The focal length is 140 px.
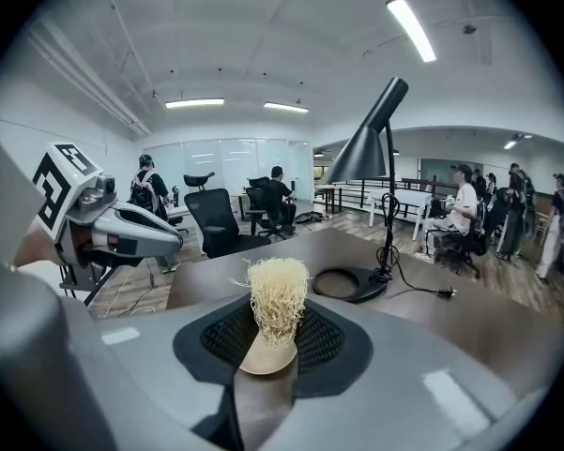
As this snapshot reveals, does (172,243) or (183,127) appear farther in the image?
(183,127)

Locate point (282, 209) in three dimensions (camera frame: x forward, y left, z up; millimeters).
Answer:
(2212, 0, 251)

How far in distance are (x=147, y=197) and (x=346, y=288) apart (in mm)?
1855

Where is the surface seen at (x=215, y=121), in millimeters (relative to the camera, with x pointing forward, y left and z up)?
(3040, 1756, 2770)

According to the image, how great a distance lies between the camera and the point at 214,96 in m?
2.503

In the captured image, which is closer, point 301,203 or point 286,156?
point 286,156

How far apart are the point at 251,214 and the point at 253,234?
23.7 centimetres

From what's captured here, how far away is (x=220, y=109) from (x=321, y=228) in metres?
3.984

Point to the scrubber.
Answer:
[278, 297]

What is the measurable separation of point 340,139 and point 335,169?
13.858ft

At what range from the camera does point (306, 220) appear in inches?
124.14

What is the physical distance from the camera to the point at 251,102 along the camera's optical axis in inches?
121.84

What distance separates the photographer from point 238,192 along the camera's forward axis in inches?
152.84

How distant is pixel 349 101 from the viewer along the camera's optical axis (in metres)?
2.688

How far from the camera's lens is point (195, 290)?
35.6 centimetres

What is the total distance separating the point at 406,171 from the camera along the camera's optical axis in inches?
113.56

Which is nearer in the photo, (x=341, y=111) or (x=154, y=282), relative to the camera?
(x=154, y=282)

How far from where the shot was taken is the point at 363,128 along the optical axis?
24.1 centimetres
